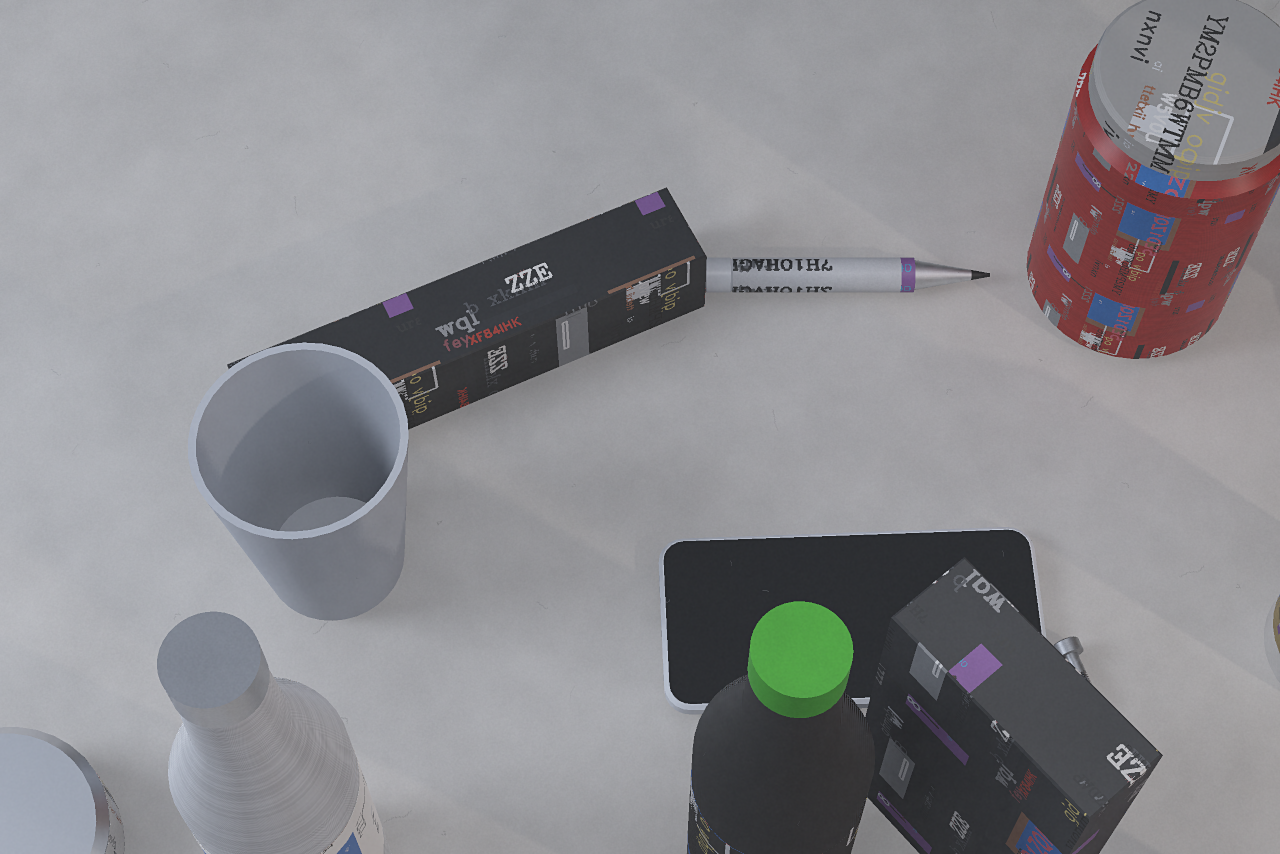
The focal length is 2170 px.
Between the cup @ (308, 473) and the bottle @ (783, 745), the distance is 29.9 centimeters.
From the viewpoint of this photo, the jar @ (1160, 176) is 82.0 centimeters away.
Judging by eye, the box @ (528, 308) is 90.1 centimeters from the camera.
The camera is separated from the cup @ (308, 473) by 88.6 centimeters.
Between the bottle @ (783, 745) and the surface at (521, 842), the more distant from the lens is the surface at (521, 842).
From the lens, the surface at (245, 456) is about 84.8 centimeters away.
